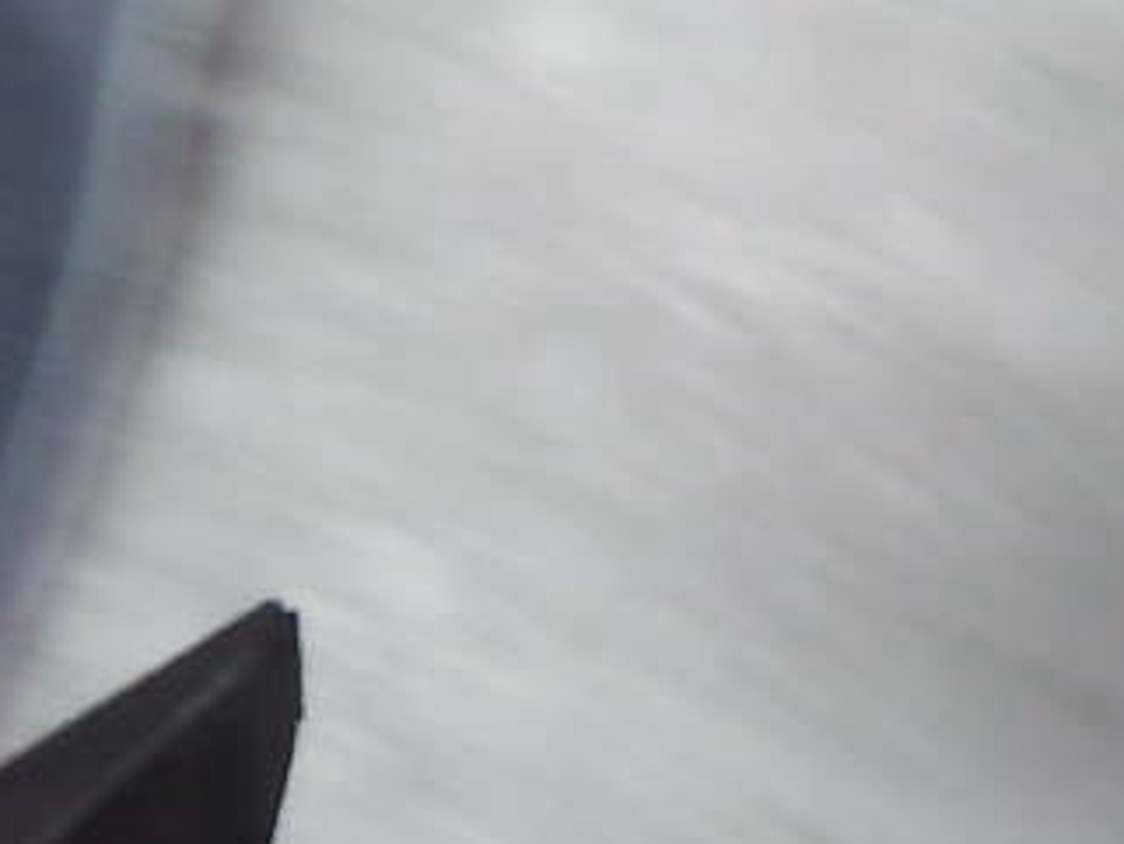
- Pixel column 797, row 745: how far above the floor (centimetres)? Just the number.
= 0.0
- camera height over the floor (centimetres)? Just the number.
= 25.9
